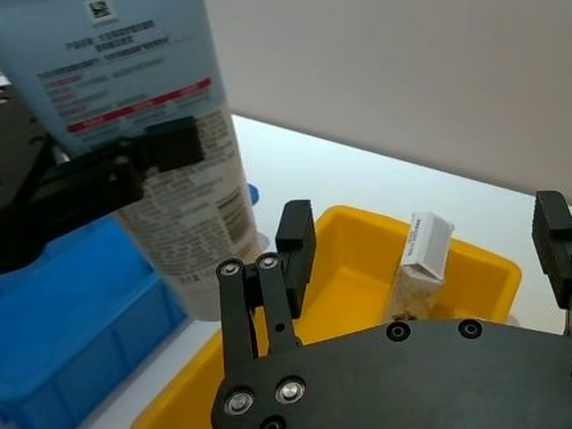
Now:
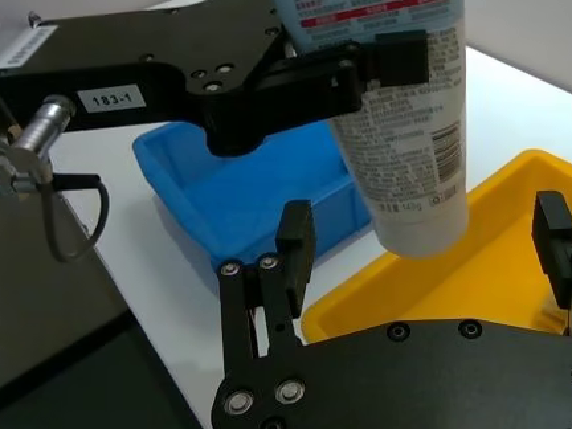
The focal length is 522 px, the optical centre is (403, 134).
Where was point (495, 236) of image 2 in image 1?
[316, 294]
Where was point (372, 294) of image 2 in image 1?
[205, 384]
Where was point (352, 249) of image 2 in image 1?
[174, 348]
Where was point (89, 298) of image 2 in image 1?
out of view
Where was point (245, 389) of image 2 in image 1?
on the gripper
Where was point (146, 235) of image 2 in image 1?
out of view
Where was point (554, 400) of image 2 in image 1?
on the gripper
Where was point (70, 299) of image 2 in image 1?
out of view
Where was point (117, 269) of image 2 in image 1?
out of view
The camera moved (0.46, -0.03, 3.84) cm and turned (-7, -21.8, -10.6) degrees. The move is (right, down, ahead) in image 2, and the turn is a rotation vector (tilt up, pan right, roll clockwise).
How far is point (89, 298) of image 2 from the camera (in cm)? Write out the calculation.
In image 1: out of view, so can't triangulate
Depth: about 111.5 cm
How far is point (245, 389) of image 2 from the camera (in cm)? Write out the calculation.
In image 1: it moves with the camera, so can't triangulate
Depth: about 10.9 cm
